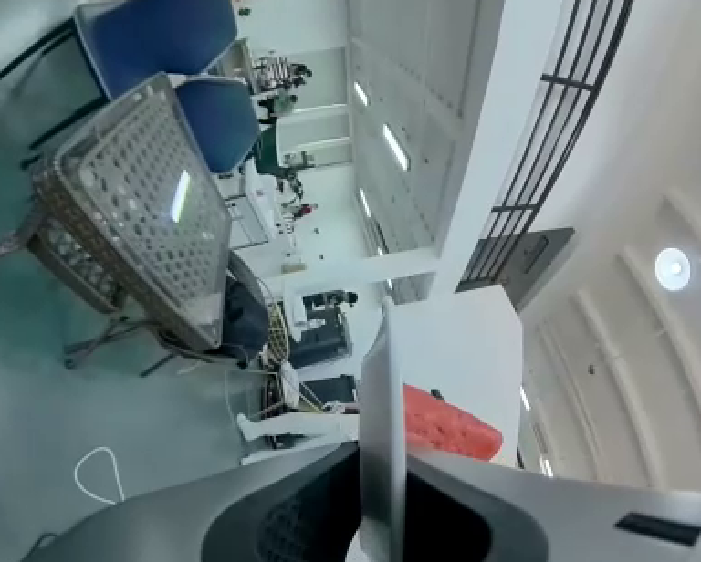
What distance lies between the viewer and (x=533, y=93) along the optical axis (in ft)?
5.422

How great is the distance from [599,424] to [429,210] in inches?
217.24

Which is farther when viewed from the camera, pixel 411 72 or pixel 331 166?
pixel 331 166

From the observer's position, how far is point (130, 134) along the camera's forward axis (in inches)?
19.22

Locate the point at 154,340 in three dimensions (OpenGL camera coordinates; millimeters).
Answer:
(-1046, -296, -1277)

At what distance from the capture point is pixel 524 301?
16.532 feet

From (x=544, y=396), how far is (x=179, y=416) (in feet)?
24.433

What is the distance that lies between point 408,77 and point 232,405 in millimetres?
4451

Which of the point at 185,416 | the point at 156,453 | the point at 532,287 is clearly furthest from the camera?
the point at 532,287

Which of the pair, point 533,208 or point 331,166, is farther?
point 331,166

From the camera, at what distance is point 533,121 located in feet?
6.702

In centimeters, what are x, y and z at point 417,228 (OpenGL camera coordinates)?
(105.2, 83.8, -430.7)

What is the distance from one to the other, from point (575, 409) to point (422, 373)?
4417 millimetres

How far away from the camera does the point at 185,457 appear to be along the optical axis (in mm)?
1220

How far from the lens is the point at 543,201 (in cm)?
284.2

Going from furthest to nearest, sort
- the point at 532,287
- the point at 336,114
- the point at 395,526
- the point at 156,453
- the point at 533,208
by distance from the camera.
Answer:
the point at 336,114 > the point at 532,287 > the point at 533,208 > the point at 156,453 > the point at 395,526

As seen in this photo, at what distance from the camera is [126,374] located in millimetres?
1007

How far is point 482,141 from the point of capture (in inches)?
79.20

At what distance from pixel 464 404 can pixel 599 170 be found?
3.458m

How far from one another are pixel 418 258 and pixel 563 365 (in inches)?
189.59

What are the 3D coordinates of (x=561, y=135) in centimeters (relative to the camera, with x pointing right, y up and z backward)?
(200.5, 145.3, -213.6)

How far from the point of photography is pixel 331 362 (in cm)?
334.7
